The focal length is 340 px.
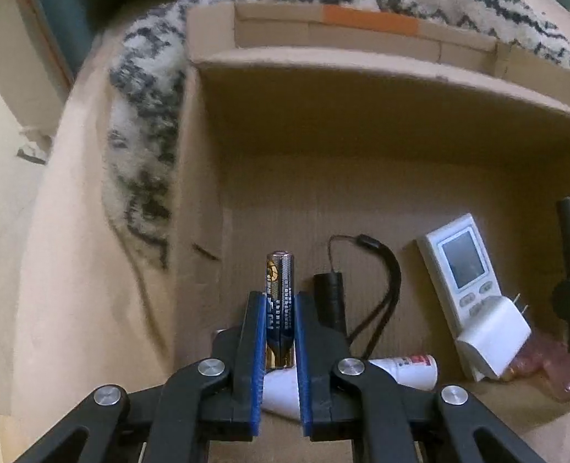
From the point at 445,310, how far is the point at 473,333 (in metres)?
0.039

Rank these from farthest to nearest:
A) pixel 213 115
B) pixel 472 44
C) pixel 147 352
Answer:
pixel 472 44
pixel 147 352
pixel 213 115

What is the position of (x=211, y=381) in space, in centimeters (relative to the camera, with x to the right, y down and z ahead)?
(-1.7, 3.6, 7.3)

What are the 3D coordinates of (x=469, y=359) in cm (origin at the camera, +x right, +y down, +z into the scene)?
(13.1, 9.3, 20.5)

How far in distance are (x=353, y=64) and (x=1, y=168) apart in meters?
1.228

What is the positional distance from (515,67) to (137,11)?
53.5 centimetres

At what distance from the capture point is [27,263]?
244mm

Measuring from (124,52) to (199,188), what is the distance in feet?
0.680

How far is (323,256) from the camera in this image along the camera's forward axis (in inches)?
9.26

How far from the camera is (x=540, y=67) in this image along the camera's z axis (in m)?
0.223

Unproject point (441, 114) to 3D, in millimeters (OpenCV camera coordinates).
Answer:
(94, -69, 179)

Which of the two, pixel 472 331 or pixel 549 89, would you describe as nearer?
pixel 472 331

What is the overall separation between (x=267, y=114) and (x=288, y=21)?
0.162 metres

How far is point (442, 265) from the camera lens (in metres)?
0.217

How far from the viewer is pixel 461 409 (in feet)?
0.201

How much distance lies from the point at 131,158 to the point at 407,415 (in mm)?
220

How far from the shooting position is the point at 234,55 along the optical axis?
0.145 meters

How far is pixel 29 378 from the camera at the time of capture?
197mm

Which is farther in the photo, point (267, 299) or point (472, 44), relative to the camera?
point (472, 44)

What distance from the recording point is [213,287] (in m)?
0.205

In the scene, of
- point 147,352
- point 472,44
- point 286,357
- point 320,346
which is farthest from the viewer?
point 472,44

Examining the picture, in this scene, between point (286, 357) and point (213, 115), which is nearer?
point (286, 357)

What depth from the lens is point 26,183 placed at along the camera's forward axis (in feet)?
2.691
